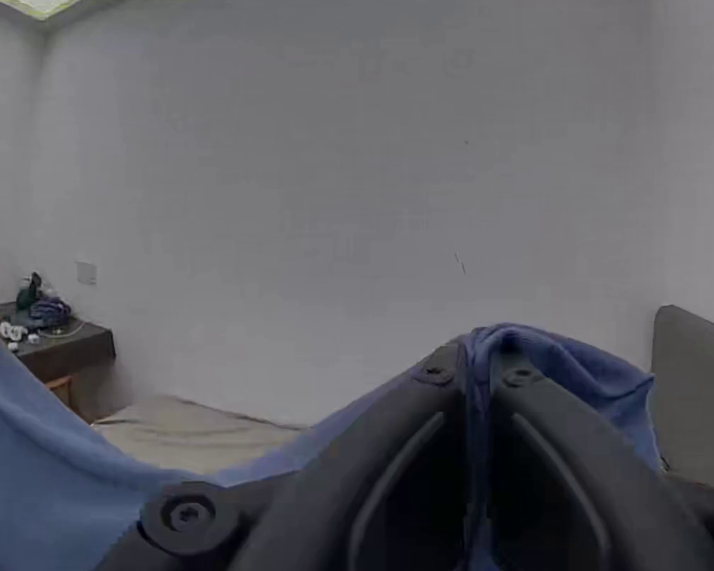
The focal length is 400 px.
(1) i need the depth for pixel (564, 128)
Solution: It's 1.073 meters away.
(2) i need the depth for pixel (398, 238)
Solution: It's 1.306 meters away.
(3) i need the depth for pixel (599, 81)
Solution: It's 1.004 meters away.
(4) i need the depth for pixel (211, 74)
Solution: It's 1.452 meters away.
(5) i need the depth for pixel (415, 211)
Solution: It's 1.273 meters away.
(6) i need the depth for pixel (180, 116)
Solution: It's 1.525 meters away.
